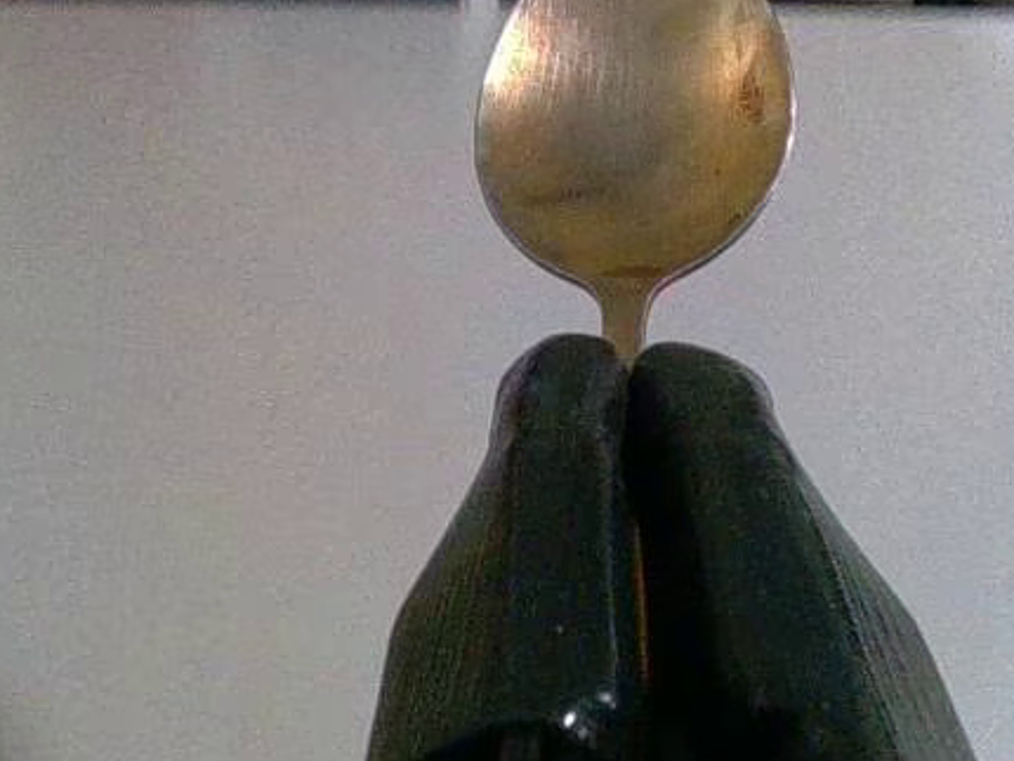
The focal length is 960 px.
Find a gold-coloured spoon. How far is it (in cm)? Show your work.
Location: (635, 130)
Opposite edges: (514, 5), (752, 219)
Size in the image = √((752 - 514)² + (219 - 5)²) = 320 px
Actual size ≈ 4.6 cm
Distance = focal length · actual size / size in the image = 960 · 4.6 / 320 = 13.8 cm
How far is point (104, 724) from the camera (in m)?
0.224
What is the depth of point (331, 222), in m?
0.408
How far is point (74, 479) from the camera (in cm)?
28.4
